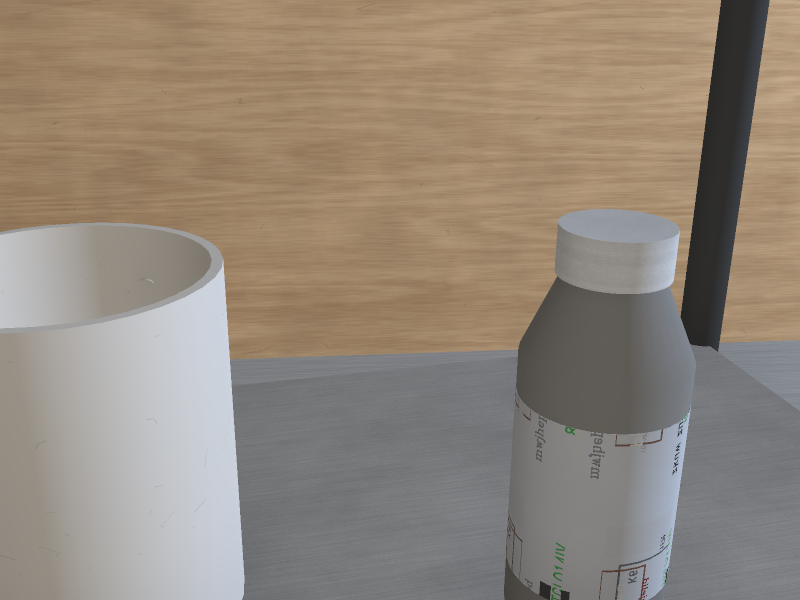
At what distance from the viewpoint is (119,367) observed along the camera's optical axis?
20.5 cm

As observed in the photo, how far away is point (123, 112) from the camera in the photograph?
0.710 meters

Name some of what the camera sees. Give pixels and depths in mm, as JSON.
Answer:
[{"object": "mug", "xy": [116, 417], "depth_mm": 209}]

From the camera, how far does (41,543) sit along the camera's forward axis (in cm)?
21.3

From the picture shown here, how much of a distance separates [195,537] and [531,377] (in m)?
0.096

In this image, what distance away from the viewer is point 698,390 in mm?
400

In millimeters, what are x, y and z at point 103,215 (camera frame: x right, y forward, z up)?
(-241, 737, 69)

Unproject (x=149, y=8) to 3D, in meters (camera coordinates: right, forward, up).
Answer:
(-0.189, 0.684, 0.220)

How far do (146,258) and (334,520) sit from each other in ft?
0.356

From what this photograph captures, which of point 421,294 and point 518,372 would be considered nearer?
point 518,372

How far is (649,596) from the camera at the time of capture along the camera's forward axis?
0.813 ft

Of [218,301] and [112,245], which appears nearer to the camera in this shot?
[218,301]

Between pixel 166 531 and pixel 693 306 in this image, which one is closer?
pixel 166 531

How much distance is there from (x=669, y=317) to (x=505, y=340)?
588 millimetres

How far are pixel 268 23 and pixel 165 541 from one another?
0.544m

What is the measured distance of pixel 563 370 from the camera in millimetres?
225

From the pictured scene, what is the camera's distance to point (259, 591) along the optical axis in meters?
0.273

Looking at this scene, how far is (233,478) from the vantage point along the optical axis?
0.834 ft
